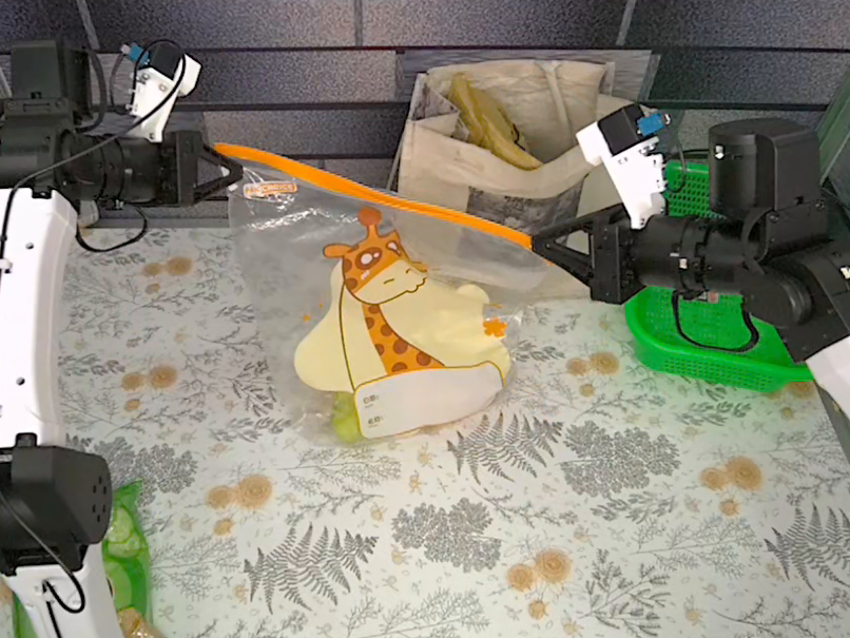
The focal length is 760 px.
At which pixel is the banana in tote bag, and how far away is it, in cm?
(487, 123), 96.5 cm
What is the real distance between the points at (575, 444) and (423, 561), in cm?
25.1
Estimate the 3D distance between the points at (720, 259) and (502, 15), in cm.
57.8
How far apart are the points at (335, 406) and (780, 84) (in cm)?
77.3
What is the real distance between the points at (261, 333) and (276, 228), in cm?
32.9
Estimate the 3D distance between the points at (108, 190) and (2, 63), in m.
0.54
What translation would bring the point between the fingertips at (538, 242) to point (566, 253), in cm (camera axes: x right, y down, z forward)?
2.3, 1.1, -1.1
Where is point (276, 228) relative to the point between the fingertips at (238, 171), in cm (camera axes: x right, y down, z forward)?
3.3, 5.4, 3.5
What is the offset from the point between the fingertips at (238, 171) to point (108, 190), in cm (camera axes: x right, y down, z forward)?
-8.9, 3.5, -11.9
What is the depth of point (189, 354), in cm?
107.6
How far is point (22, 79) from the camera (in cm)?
59.5
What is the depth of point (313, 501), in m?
0.94
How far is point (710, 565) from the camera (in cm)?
88.5
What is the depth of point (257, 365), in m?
1.07
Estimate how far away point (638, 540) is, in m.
0.91
